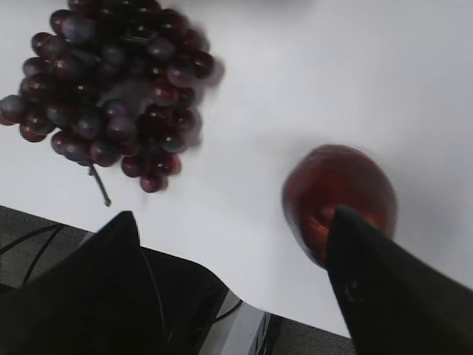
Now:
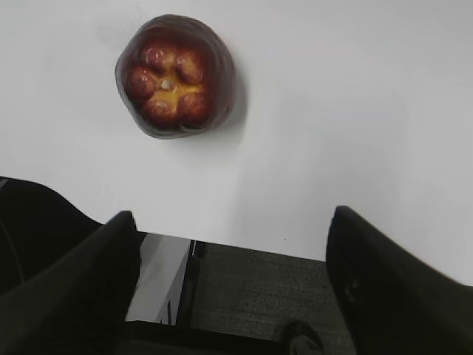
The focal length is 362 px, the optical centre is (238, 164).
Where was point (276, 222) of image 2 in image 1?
hidden
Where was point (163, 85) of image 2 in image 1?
hidden
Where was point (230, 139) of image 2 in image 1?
hidden
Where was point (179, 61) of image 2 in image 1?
hidden
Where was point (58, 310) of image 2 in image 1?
on the gripper
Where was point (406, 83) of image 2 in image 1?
out of view
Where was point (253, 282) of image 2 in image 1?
hidden
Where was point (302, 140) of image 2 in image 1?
out of view
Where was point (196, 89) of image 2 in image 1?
hidden
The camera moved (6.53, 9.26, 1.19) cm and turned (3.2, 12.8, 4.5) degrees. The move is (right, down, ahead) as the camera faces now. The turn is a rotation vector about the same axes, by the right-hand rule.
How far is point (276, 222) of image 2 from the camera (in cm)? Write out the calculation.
In image 1: hidden, so can't triangulate
Depth ≈ 27.2 cm
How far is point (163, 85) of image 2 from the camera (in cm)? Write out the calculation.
In image 1: hidden, so can't triangulate
Depth ≈ 17.9 cm
